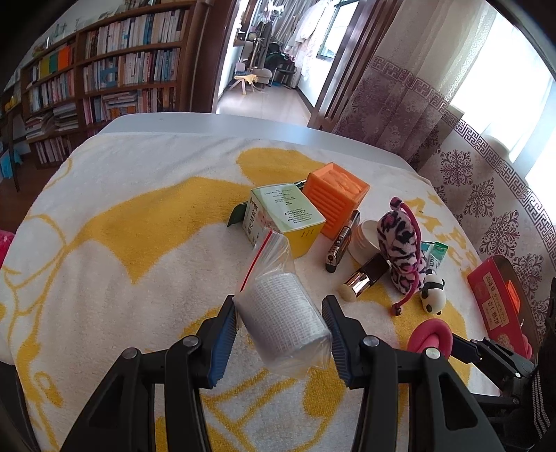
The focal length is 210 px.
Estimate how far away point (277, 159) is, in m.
0.29
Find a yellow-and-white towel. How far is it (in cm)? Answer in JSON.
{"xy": [139, 243], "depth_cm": 15.2}
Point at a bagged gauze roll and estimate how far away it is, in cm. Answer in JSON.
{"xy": [283, 318], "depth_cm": 8.7}
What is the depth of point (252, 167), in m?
0.26
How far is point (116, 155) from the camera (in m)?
0.21
